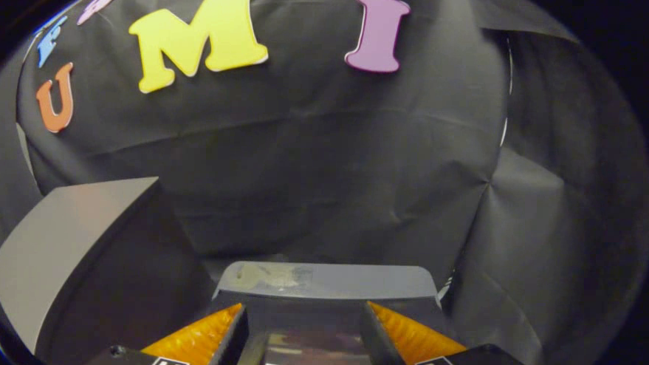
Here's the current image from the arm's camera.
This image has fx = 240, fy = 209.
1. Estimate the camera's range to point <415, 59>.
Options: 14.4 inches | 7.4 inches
14.4 inches
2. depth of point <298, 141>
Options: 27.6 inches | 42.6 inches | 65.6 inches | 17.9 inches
17.9 inches
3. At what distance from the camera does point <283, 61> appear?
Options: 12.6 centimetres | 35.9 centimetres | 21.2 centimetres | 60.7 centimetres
35.9 centimetres
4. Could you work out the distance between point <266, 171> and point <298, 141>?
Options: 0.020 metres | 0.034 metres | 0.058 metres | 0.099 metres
0.099 metres
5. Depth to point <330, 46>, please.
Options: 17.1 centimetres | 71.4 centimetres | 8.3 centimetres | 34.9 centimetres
34.9 centimetres
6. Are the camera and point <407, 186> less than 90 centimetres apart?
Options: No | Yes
Yes
